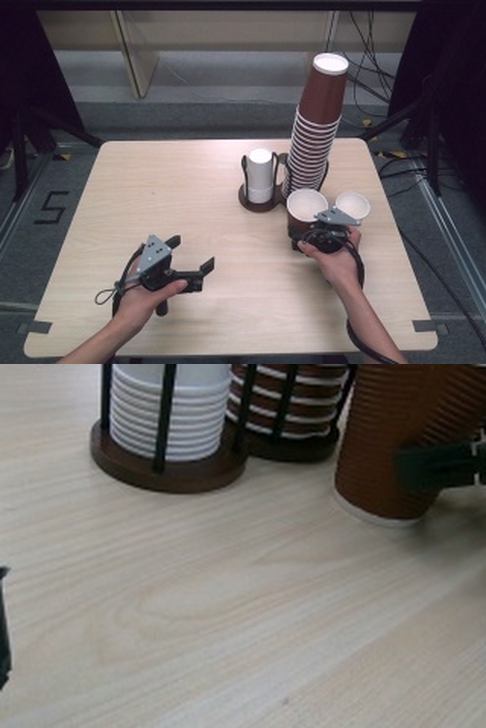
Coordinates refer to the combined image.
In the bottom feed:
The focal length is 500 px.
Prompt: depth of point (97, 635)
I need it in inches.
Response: Around 8.0 inches.

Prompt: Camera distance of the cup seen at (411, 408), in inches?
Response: Around 10.9 inches.

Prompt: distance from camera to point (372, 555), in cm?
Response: Around 29.4 centimetres.

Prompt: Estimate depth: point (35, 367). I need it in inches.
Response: Around 17.1 inches.

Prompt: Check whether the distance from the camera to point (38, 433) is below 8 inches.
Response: No.

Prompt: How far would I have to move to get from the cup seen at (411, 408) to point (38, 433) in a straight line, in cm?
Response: Around 24.0 centimetres.

